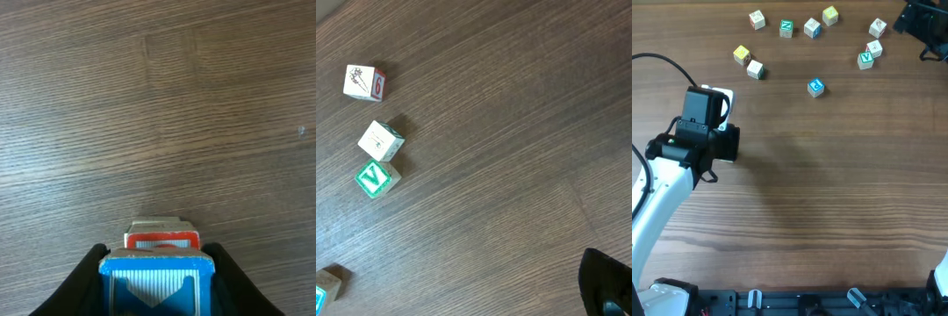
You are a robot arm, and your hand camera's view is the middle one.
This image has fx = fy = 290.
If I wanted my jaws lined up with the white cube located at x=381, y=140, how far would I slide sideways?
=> The left/right displacement of the white cube located at x=381, y=140 relative to the tool tip is 0.061 meters left.
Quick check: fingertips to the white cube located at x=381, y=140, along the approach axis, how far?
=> Measured along the approach axis, the fingertips are short of the white cube located at x=381, y=140 by 0.188 meters.
